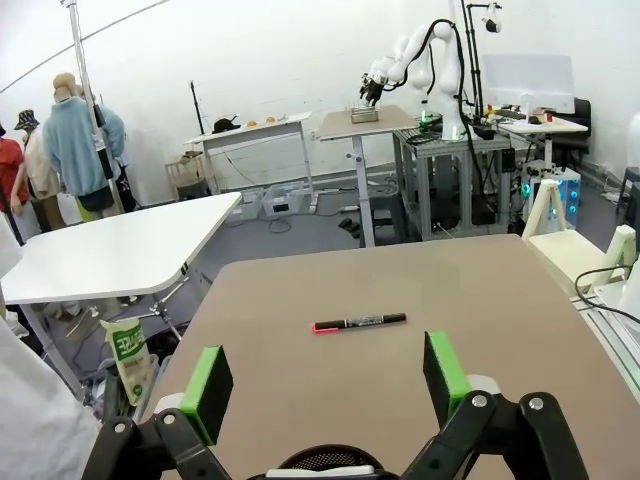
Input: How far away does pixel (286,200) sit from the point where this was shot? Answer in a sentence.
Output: Pixel (286,200) sits 11.2 ft from the camera.
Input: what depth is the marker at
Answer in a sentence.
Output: In this image, the depth of the marker is roughly 1.6 ft.
